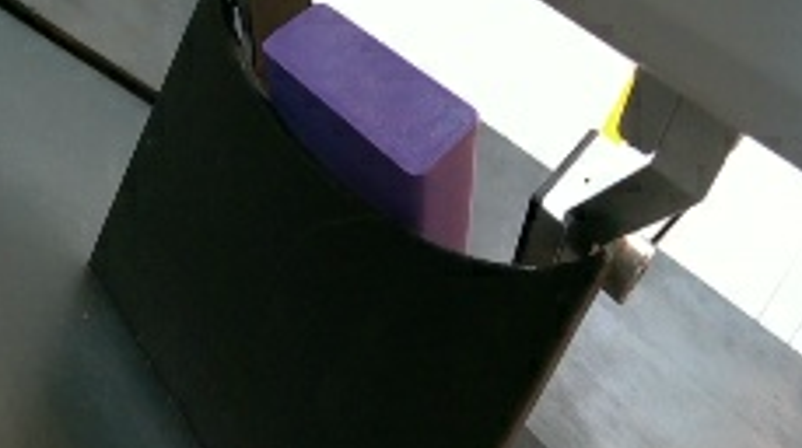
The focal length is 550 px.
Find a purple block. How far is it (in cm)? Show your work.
Pixel: (393, 134)
Opposite edges: (265, 42), (472, 192)
Apparent size = √((472 − 265)² + (192 − 42)²) = 256 px
Physical size ≈ 5.6 cm
Distance = focal length × physical size ÷ apparent size = 550 × 5.6 ÷ 256 = 12.0 cm
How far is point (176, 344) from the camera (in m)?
0.140
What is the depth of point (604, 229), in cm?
9.7
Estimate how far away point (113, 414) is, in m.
0.117
